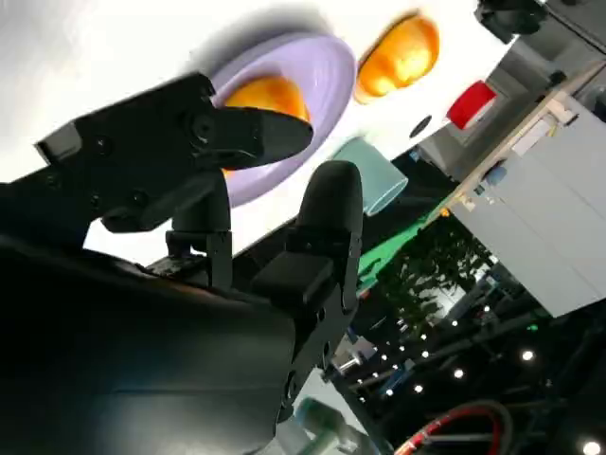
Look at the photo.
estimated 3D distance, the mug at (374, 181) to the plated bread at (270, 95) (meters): 0.27
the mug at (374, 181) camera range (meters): 0.52
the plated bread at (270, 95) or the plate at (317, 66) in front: plated bread
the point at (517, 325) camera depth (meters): 4.49
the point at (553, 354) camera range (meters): 4.24
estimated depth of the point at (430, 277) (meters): 3.99
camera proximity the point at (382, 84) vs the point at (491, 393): point at (382, 84)
